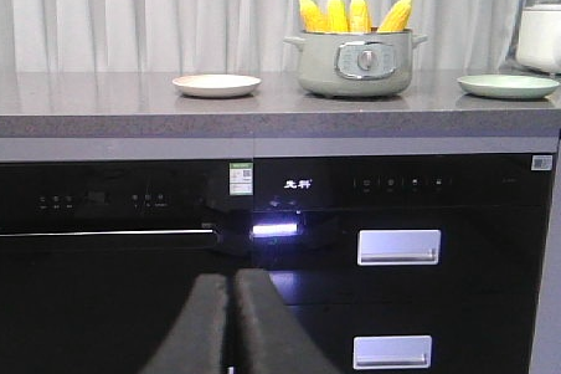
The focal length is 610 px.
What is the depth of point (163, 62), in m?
1.729
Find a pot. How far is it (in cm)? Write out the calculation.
Location: (369, 63)
Edges: (299, 65), (412, 62)
Size in the image = √((412 − 299)² + (65 − 62)²) = 113 px
Actual size ≈ 22.6 cm
Depth = focal length × actual size ÷ size in the image = 610 × 22.6 ÷ 113 = 122.0 cm
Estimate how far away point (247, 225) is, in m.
1.198
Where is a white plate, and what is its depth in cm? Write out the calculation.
Location: (191, 88)
Edges: (176, 86), (256, 86)
Size in the image = 256 − 176 = 80 px
Actual size ≈ 16.6 cm
Depth = focal length × actual size ÷ size in the image = 610 × 16.6 ÷ 80 = 126.6 cm
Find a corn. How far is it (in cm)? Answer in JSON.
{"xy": [396, 20], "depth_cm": 129.9}
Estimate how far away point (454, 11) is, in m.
1.718
